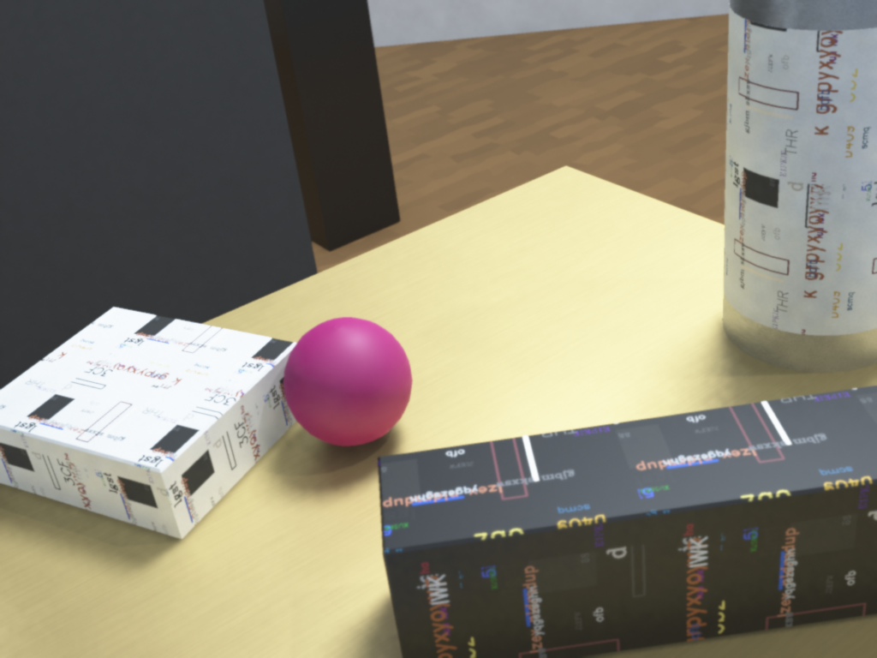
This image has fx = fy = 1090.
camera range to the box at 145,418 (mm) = 348
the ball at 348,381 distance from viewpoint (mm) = 343
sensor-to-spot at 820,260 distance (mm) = 352
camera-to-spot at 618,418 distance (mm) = 365
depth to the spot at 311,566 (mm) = 321
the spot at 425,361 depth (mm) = 408
